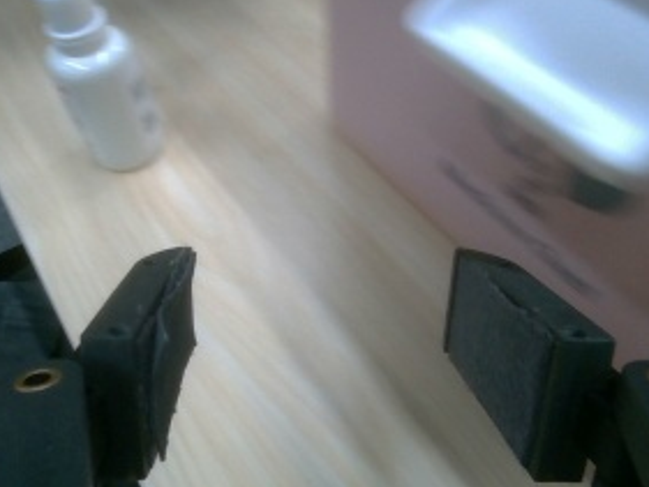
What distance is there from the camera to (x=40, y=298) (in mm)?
263

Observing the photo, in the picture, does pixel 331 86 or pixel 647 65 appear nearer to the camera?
pixel 647 65

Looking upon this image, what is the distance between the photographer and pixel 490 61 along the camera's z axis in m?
0.093

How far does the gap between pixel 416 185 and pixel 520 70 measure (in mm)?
98

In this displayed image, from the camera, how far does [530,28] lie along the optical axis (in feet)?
0.303

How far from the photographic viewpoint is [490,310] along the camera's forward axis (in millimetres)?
88

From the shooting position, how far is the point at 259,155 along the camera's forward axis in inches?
8.29

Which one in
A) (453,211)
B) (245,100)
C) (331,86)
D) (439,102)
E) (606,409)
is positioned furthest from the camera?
(245,100)

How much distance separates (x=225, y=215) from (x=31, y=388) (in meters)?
0.137

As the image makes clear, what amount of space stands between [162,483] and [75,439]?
104mm

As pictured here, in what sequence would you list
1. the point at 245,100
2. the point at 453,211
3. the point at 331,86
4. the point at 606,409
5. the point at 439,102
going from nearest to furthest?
the point at 606,409, the point at 439,102, the point at 453,211, the point at 331,86, the point at 245,100

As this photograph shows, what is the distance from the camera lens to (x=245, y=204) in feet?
0.647

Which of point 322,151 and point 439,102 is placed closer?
point 439,102

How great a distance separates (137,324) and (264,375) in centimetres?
9.8

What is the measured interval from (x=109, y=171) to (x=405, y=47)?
0.130 m

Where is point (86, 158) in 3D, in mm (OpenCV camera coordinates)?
(-104, -38, 211)

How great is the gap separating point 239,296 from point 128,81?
0.296ft

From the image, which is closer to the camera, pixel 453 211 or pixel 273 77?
pixel 453 211

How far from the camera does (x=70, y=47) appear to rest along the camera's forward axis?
0.163 m

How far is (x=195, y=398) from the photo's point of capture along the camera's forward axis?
0.511 feet

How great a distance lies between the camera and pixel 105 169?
20.8 cm

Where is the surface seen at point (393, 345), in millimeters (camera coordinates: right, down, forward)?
(22, 33, 166)

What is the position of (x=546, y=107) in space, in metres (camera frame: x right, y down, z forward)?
(0.036, -0.022, 0.087)
